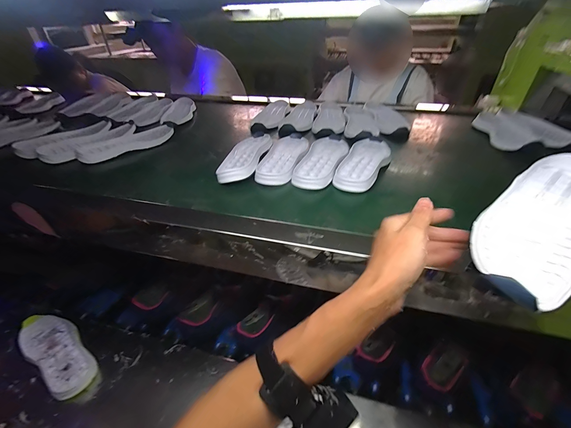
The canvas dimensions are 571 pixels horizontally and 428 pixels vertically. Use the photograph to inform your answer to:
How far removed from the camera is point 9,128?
0.790 metres

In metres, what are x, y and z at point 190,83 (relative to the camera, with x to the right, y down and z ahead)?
(-0.493, -0.674, 1.384)

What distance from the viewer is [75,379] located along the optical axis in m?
0.540

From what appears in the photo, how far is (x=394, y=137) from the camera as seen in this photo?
0.656 metres

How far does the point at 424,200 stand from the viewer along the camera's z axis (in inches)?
11.96

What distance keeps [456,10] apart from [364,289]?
3.167 feet

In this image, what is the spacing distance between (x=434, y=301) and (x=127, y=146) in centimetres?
82.0

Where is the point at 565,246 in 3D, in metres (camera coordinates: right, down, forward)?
(0.260, 0.030, 0.249)

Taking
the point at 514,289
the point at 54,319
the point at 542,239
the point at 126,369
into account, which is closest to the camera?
the point at 514,289

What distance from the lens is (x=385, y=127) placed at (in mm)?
693

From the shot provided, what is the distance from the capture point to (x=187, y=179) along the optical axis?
0.537 metres

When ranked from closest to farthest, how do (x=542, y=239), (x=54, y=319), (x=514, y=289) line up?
(x=514, y=289), (x=542, y=239), (x=54, y=319)

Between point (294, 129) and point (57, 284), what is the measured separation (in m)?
0.797

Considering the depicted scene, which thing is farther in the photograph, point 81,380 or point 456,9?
point 456,9

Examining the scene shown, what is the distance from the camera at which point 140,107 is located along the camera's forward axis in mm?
868

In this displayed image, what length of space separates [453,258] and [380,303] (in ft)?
0.427

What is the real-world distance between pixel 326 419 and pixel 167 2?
4.640ft

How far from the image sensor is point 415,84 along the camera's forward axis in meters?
1.124

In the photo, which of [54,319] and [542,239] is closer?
[542,239]

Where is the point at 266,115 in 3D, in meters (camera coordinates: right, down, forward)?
(-0.057, -0.297, 0.805)

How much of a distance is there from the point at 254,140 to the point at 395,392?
2.057ft

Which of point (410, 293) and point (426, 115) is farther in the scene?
point (426, 115)

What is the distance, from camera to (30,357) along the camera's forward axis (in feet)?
1.876
